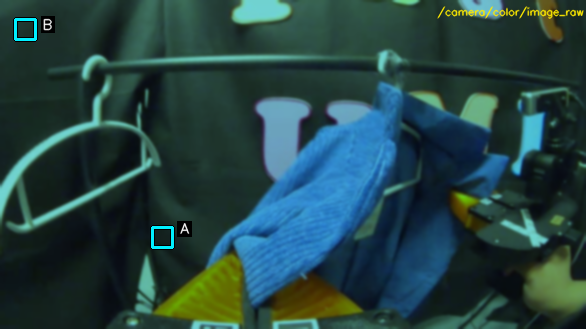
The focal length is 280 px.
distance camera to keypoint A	80.4 centimetres
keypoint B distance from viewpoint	29.1 centimetres
